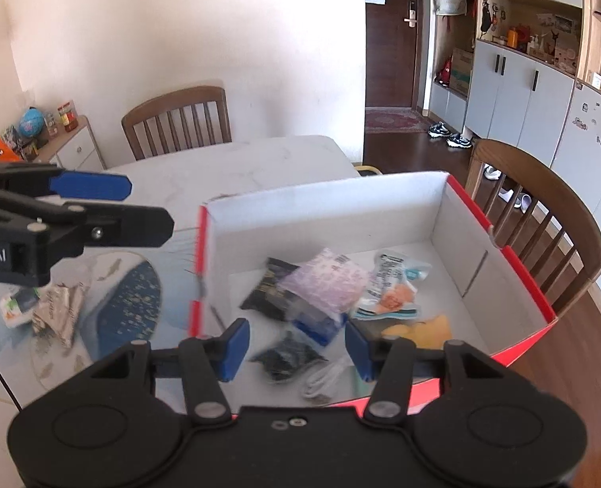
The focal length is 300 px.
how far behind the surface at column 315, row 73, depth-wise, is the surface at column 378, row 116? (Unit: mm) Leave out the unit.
1492
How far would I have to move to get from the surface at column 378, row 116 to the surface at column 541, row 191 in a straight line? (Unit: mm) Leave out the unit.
2385
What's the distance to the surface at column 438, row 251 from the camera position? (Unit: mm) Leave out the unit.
351
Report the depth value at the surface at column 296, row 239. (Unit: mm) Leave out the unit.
336
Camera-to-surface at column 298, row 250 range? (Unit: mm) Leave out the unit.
348
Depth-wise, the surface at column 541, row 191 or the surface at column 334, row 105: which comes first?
surface at column 541, row 191
